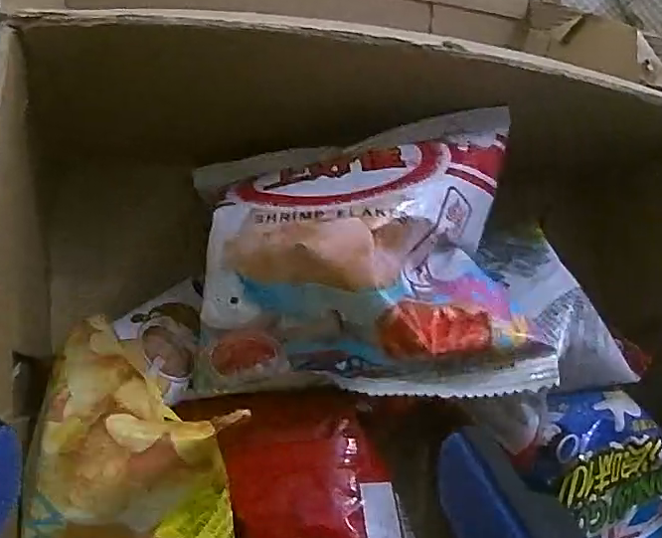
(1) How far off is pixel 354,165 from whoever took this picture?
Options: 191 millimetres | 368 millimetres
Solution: 191 millimetres
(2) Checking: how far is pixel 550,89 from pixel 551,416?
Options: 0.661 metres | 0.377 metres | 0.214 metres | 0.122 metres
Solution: 0.122 metres
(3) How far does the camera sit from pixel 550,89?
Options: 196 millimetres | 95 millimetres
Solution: 196 millimetres
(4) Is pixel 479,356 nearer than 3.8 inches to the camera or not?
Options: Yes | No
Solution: No
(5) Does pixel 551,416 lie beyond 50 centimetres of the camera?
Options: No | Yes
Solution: No
